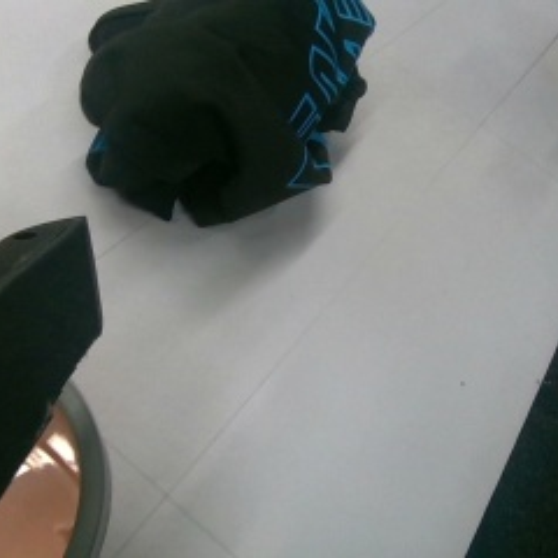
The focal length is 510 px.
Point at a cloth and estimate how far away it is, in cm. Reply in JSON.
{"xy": [224, 105], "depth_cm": 18.4}
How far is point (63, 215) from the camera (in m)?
0.23
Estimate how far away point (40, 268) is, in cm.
7.2
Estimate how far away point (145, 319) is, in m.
0.22
